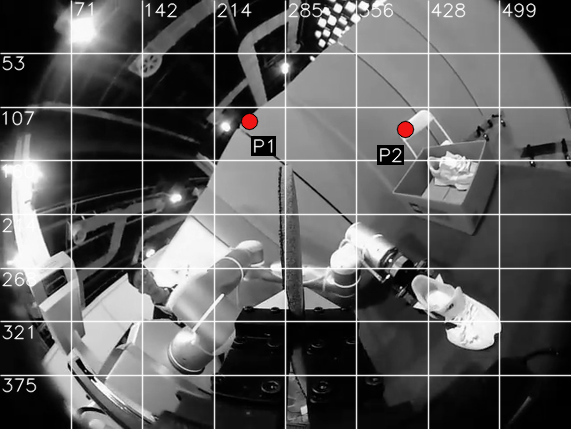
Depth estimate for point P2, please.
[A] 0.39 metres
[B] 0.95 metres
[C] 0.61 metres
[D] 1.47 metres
D

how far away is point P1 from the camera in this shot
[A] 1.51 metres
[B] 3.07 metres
A

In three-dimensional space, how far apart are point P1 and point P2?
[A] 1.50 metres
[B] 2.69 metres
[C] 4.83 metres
A

